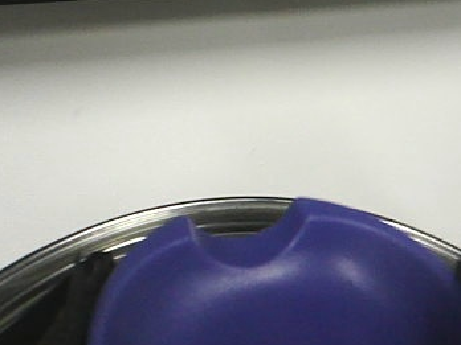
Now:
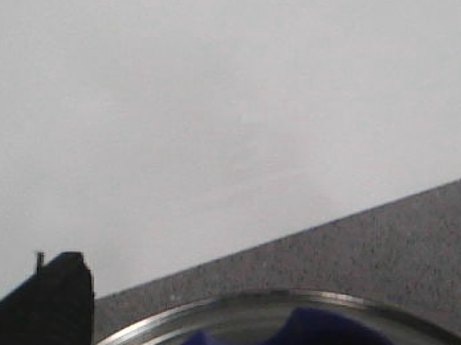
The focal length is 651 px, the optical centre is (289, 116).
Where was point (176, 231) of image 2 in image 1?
hidden
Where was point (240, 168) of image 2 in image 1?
hidden
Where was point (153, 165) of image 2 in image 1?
hidden
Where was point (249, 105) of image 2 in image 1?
out of view
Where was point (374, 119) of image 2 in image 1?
out of view
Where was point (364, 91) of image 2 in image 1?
out of view
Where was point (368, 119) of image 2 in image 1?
out of view
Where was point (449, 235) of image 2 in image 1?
out of view
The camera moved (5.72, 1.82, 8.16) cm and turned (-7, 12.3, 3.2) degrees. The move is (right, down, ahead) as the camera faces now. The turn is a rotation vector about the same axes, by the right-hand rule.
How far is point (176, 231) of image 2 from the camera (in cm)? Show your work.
Match in image 1: hidden, so can't triangulate
Depth by eye ≈ 43.8 cm
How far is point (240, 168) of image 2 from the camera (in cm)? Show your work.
Match in image 1: hidden, so can't triangulate
Depth by eye ≈ 44.0 cm
